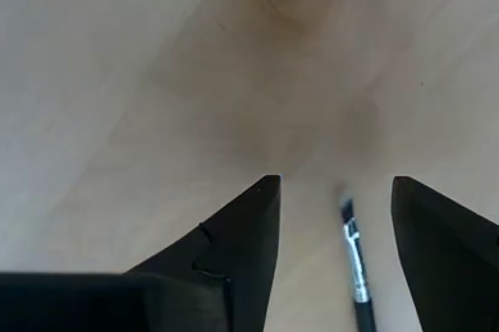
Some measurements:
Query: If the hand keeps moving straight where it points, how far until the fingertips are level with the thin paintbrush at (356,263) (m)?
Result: 0.009
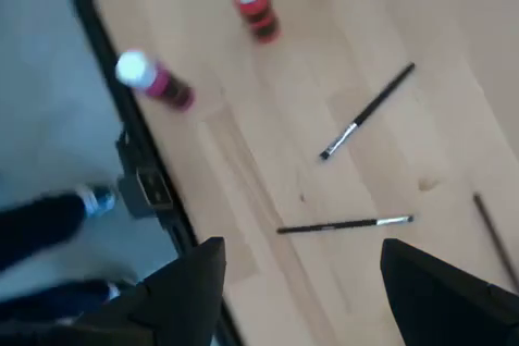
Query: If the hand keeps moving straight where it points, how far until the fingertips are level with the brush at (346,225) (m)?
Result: 0.235
